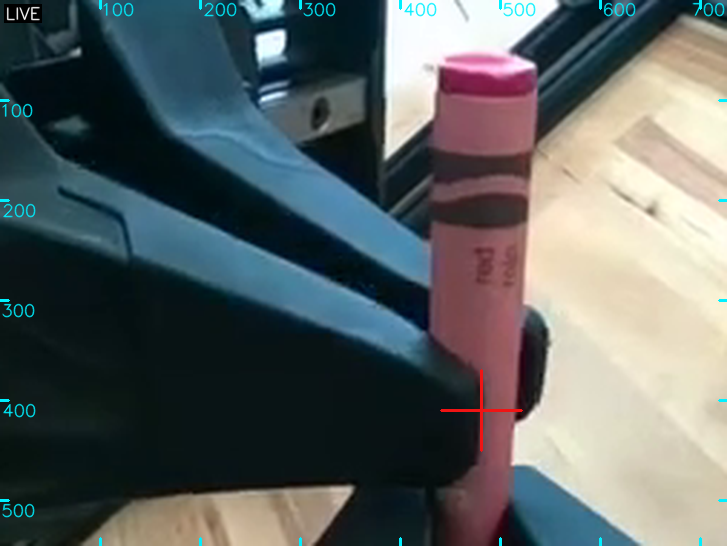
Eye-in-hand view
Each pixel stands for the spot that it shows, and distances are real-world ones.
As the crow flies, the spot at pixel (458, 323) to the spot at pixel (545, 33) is 0.57 m.
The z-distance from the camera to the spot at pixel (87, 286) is 0.09 m.
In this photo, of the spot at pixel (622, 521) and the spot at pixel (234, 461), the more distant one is the spot at pixel (622, 521).
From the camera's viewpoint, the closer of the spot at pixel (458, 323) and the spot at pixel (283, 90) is the spot at pixel (458, 323).
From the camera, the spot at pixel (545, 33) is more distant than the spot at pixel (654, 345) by 0.19 m.
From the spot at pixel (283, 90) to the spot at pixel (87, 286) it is 0.10 m.
